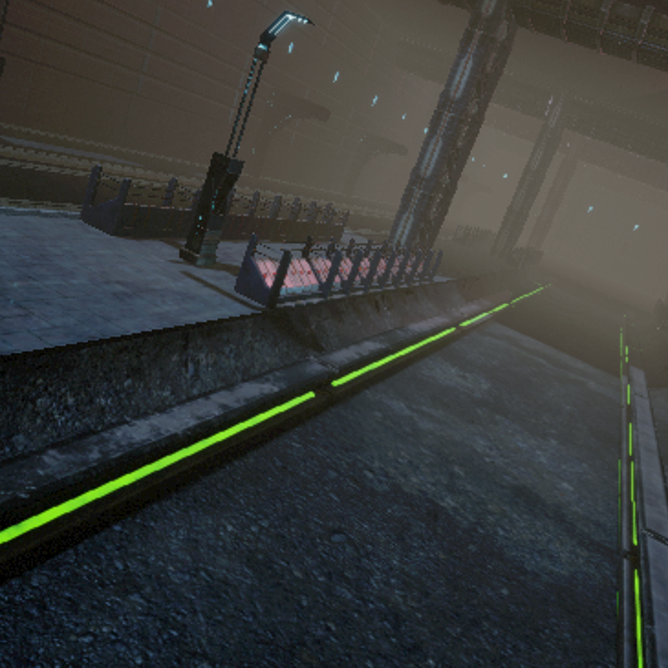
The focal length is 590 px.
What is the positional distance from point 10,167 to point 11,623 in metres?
13.7

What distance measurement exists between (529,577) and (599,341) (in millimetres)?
24129

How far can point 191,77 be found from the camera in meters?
27.5

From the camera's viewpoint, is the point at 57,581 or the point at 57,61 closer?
the point at 57,581

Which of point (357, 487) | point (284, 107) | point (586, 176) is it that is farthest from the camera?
point (586, 176)

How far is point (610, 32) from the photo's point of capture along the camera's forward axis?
1809cm

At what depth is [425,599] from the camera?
24.1ft

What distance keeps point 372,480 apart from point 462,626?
291 centimetres

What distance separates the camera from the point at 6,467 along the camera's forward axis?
20.8 ft

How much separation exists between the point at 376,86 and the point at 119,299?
121ft

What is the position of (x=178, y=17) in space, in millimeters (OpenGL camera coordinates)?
(-6342, 13431, -25482)

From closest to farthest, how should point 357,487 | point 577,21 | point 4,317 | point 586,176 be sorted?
point 4,317, point 357,487, point 577,21, point 586,176

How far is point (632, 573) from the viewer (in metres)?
8.86

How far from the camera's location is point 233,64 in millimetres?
29328

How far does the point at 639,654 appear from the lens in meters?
7.15

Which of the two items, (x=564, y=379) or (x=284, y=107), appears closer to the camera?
(x=564, y=379)

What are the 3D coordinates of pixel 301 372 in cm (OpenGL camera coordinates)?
(-50, -67, -1082)

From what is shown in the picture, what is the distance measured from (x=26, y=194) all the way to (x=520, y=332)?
1840cm

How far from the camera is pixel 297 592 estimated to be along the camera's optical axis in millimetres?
6884

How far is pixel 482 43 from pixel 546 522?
17.1 metres

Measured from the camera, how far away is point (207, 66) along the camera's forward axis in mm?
27979

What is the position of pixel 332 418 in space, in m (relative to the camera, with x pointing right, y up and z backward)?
(0.06, -1.55, -11.20)

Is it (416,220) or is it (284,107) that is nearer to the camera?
(416,220)
